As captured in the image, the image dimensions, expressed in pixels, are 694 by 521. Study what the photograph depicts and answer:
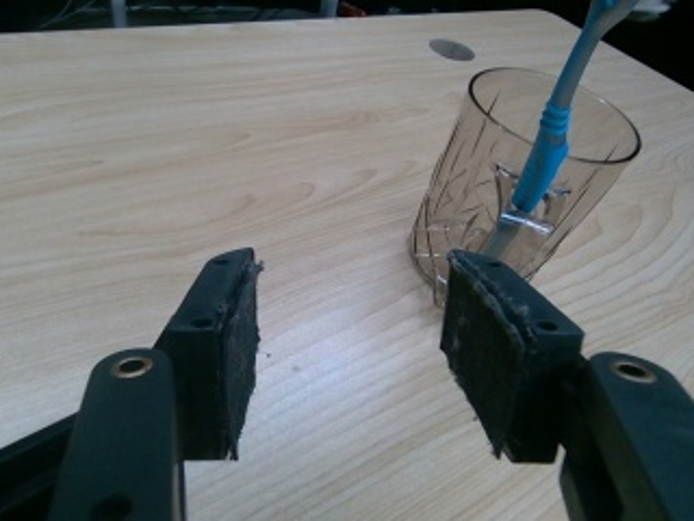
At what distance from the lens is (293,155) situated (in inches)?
12.61

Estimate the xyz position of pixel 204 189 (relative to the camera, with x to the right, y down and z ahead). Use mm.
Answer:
(-86, -43, 279)

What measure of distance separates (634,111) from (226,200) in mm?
431

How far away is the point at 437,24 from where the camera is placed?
54.4 centimetres

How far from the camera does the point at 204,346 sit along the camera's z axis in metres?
0.07

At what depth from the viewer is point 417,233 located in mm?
268

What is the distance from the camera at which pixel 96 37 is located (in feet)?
1.21

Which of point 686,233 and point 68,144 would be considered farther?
point 686,233

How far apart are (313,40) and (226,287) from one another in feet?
1.39

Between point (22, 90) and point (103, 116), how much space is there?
0.06 meters

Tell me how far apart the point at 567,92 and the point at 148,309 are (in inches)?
7.45

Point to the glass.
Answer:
(525, 181)

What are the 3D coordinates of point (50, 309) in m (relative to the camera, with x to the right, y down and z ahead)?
(-0.135, 0.022, 0.203)

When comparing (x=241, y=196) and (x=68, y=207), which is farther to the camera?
(x=241, y=196)

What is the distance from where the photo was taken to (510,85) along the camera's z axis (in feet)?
0.81

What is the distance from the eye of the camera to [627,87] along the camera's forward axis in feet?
1.74

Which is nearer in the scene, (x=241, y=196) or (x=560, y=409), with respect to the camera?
(x=560, y=409)

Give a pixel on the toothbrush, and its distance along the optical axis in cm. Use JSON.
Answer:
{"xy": [549, 131], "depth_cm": 16.1}

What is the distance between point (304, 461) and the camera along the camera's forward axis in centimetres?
18.8
